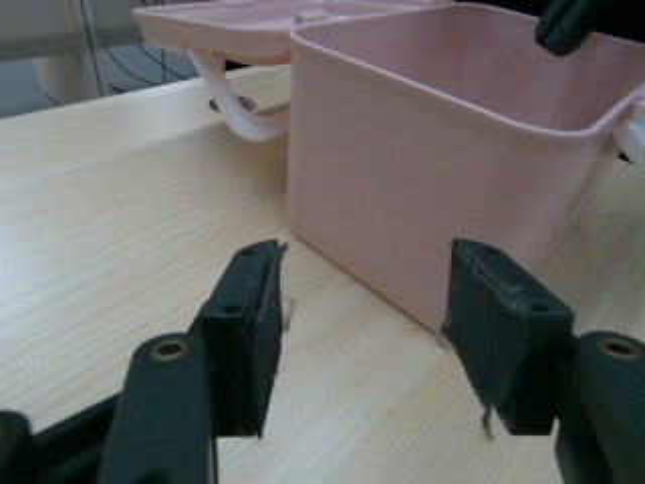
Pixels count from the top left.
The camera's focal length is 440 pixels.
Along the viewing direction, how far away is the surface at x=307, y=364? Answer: 8.7 inches.
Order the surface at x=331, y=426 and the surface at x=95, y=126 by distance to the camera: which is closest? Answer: The surface at x=331, y=426.
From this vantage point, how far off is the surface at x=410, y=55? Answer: 12.6 inches.
